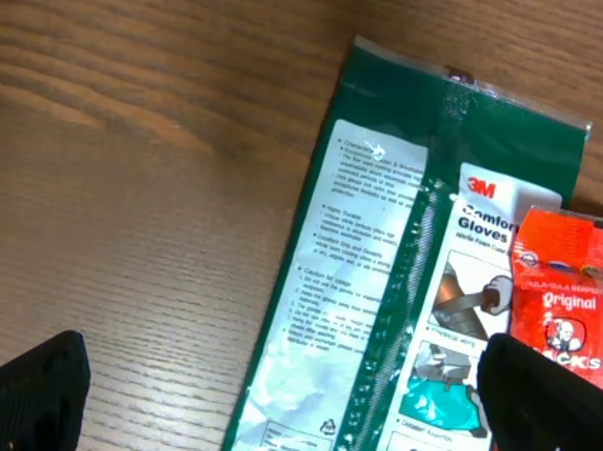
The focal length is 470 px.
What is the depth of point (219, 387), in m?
0.243
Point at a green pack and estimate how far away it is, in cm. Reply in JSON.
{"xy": [440, 153], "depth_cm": 24.5}
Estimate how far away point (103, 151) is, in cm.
24.4
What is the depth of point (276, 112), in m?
0.250
